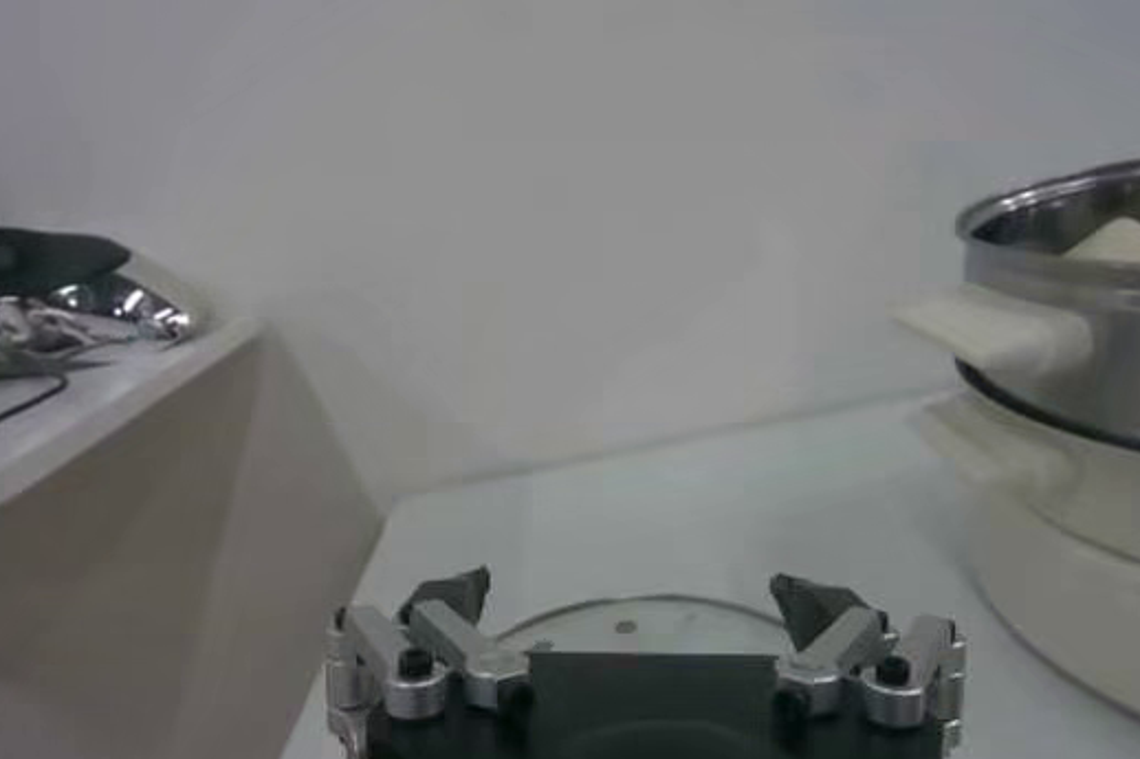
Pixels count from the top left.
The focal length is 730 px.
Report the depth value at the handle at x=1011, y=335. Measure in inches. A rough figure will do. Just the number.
12
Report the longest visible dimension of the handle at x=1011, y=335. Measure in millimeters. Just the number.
81
